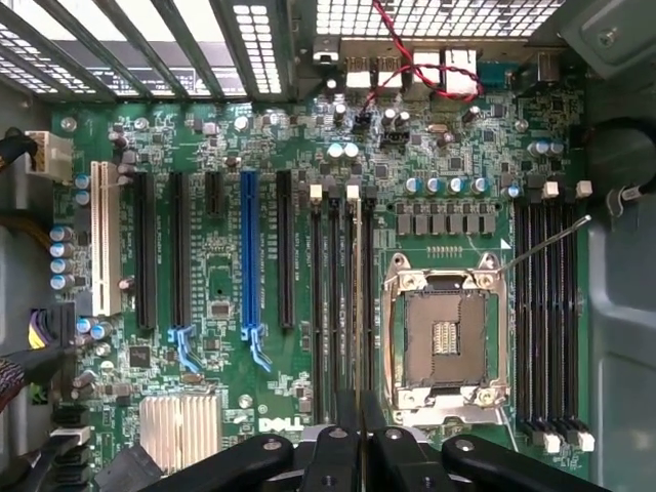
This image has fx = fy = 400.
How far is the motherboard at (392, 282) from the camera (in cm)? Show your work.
Actual span ≈ 31.8 cm
Opposite edges: (52, 286), (585, 280)
Span in pixels = √((585 - 52)² + (286 - 280)²) = 533 px
Depth = focal length × actual span / span in pixels = 400 × 31.8 / 533 = 23.9 cm
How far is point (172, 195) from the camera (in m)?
0.234
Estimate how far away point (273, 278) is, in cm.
24.2
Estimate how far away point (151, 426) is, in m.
0.231
